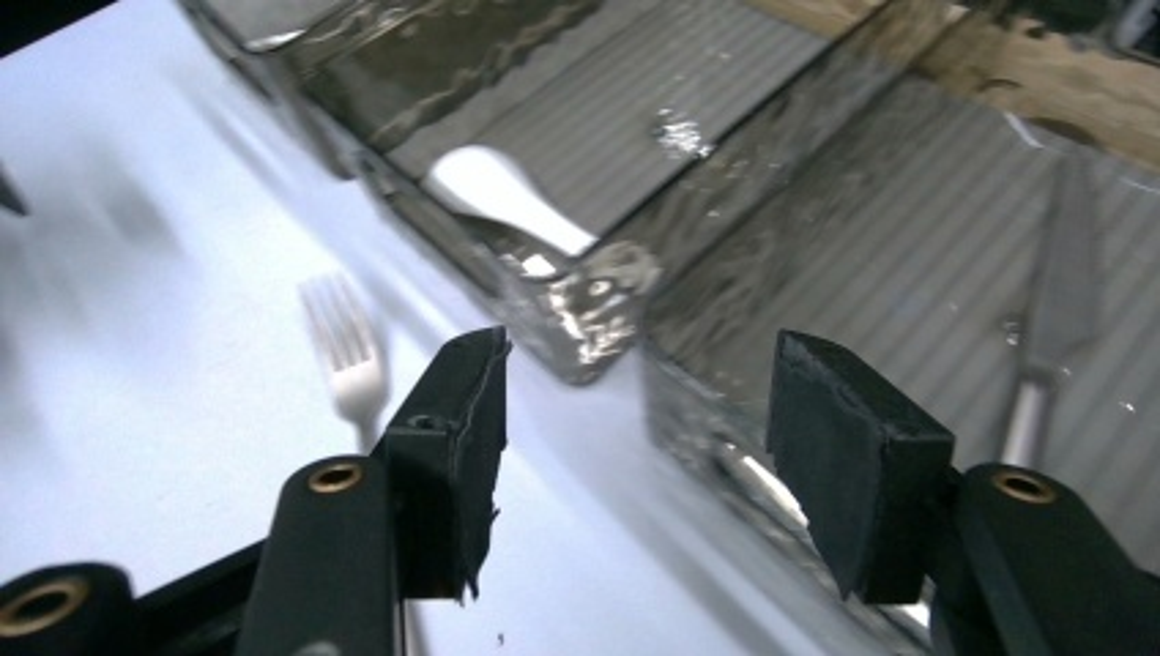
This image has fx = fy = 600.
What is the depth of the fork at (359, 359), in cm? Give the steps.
True size: about 2.5 cm
Edges: (326, 370), (381, 352)
Size in the image = sqrt((381 - 326)^2 + (370 - 352)^2) = 58 px
Distance from the camera = focal length * true size / size in the image = 600 * 2.5 / 58 = 25.9 cm
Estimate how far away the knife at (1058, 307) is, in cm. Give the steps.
True size: about 2.5 cm
Edges: (1031, 303), (1095, 314)
Size in the image = sqrt((1095 - 1031)^2 + (314 - 303)^2) = 65 px
Distance from the camera = focal length * true size / size in the image = 600 * 2.5 / 65 = 23.1 cm
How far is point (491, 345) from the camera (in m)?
0.09
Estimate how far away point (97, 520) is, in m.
0.23
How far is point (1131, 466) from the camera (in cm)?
19.6
